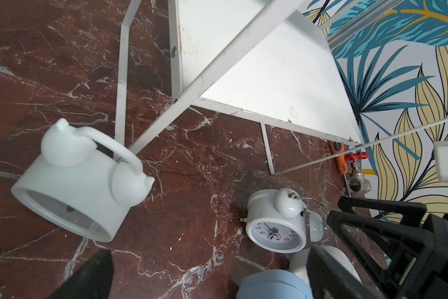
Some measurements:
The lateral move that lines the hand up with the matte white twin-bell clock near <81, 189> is 0.09 m left.
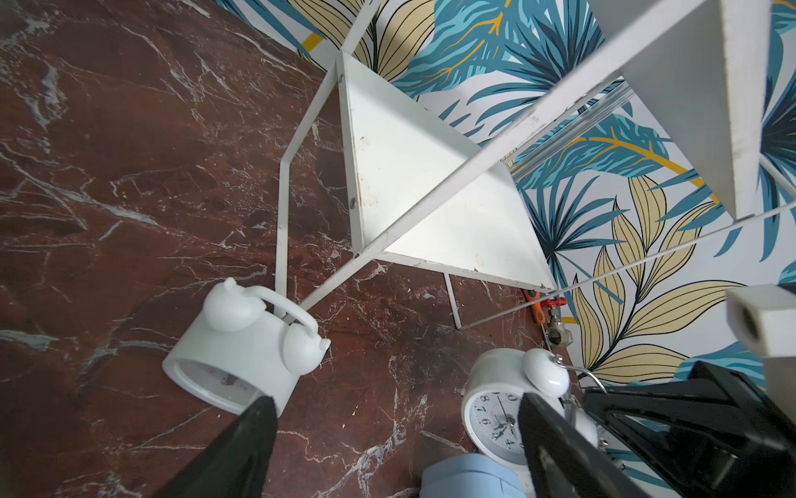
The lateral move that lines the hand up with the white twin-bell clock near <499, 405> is 0.09 m right.
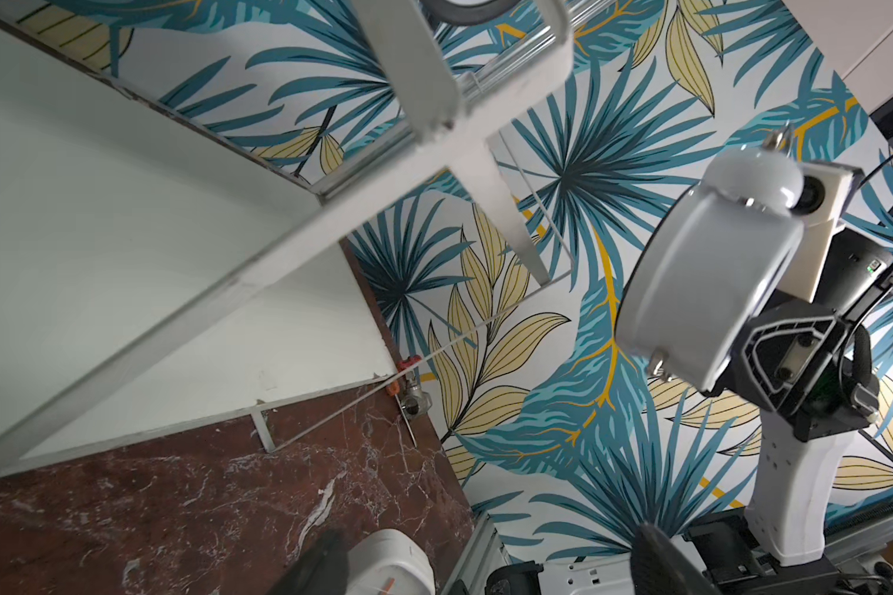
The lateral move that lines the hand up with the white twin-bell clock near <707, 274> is 0.09 m right.
